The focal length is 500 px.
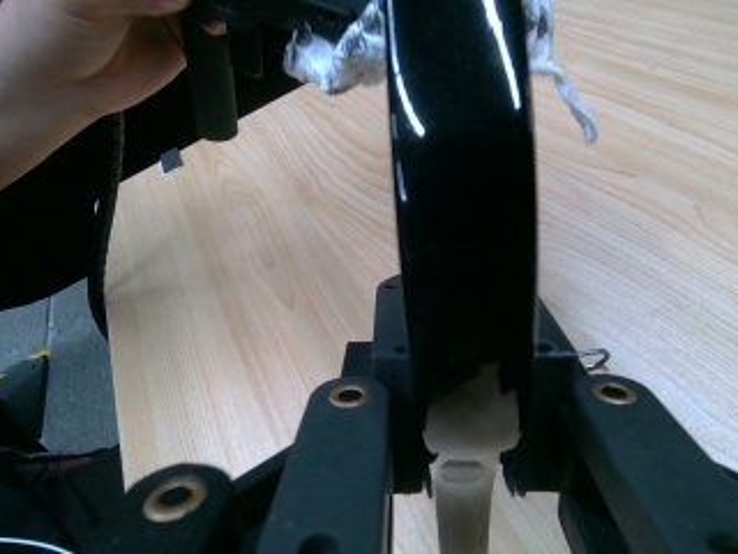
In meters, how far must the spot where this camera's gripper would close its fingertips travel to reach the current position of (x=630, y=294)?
0.19

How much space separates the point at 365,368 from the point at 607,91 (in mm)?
388

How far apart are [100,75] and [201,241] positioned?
179mm

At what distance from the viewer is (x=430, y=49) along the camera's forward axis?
0.05m

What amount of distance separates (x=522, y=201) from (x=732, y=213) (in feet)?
0.93

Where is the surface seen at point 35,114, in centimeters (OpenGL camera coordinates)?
(-16.6, 8.2, -26.3)

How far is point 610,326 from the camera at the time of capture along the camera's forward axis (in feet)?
0.81

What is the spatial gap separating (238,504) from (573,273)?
251 millimetres

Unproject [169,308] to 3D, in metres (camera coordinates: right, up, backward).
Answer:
(-0.144, -0.023, -0.375)

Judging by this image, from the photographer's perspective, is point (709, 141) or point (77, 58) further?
point (709, 141)

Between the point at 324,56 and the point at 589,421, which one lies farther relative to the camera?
the point at 324,56

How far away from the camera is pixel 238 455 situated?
0.27 meters

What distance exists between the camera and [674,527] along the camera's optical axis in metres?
0.05

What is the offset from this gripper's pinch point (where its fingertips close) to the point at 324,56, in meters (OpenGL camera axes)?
(-0.037, 0.102, -0.108)

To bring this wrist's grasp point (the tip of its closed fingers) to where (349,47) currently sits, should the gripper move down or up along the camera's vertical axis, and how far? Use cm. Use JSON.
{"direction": "up", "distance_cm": 10.0}

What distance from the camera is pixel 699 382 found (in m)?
0.21

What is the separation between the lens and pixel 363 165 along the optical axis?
422 millimetres

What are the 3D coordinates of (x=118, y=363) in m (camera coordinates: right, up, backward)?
(-0.169, -0.059, -0.352)

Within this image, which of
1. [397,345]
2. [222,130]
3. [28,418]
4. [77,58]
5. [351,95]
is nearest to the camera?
[397,345]

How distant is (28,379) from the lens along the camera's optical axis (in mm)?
1435

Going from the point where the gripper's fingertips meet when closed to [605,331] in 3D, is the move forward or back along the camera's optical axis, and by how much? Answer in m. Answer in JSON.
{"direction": "forward", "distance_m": 0.133}

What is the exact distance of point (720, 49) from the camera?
372 millimetres

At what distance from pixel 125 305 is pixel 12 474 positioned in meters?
0.16

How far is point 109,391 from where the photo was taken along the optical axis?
1.32m

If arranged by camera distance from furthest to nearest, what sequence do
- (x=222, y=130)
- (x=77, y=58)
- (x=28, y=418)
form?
(x=28, y=418)
(x=222, y=130)
(x=77, y=58)

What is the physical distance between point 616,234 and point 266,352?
222mm

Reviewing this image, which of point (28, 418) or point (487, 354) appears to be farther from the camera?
point (28, 418)
